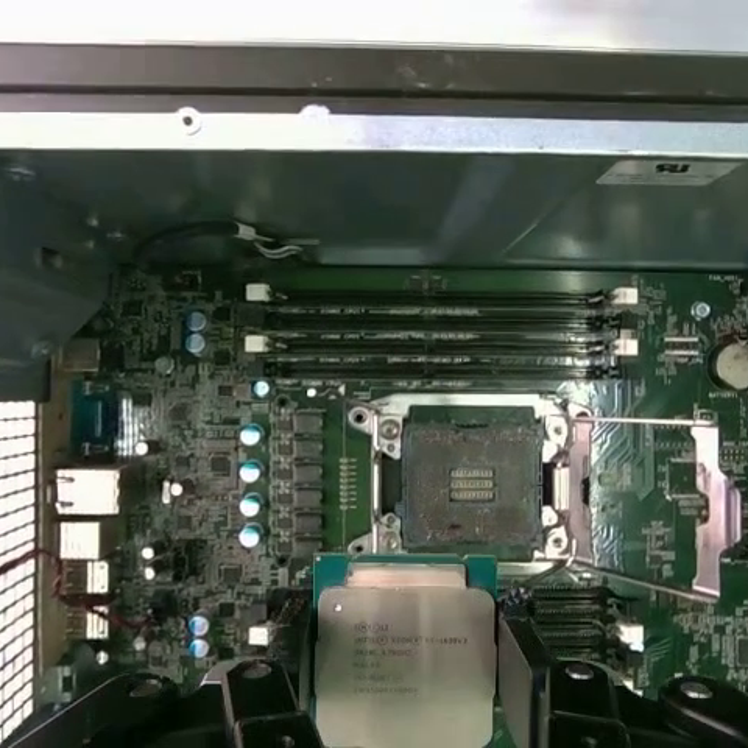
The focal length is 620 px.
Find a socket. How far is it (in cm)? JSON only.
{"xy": [471, 476], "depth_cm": 25.9}
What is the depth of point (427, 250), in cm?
23.2
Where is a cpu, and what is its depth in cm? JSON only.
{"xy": [404, 647], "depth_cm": 14.6}
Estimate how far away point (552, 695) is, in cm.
10.2
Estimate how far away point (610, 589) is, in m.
0.260
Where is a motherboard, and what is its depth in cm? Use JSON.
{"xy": [183, 466], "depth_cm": 25.8}
